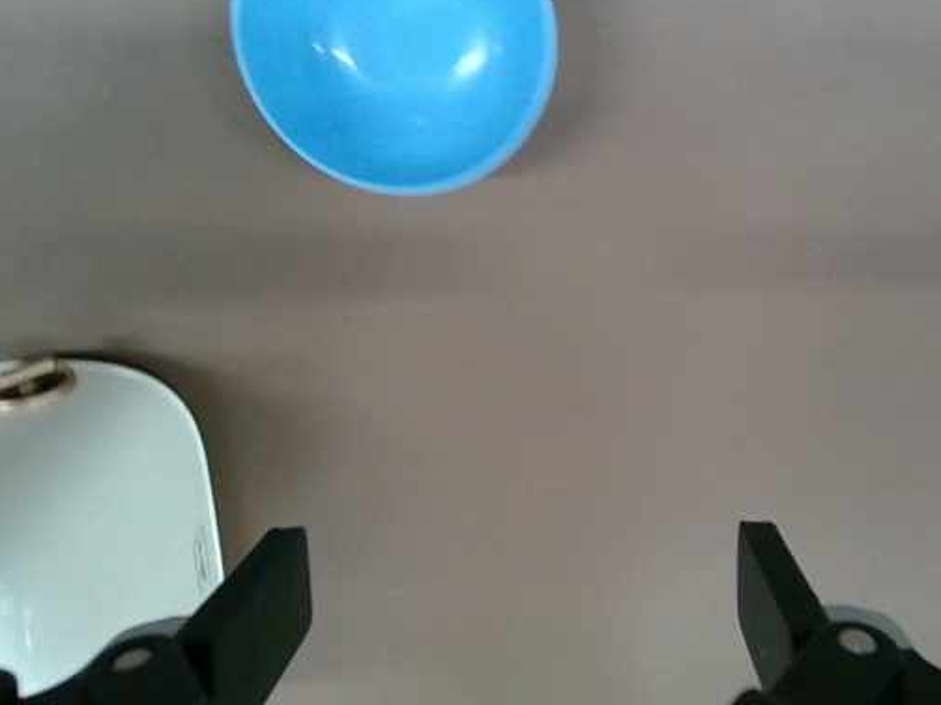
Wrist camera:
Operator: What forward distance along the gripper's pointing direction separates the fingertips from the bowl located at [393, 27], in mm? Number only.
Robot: 197
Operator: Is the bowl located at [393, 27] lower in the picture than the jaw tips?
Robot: no
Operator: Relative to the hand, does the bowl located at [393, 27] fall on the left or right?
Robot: left
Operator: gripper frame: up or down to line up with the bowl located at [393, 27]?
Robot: up
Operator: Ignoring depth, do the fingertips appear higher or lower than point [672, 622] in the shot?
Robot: higher
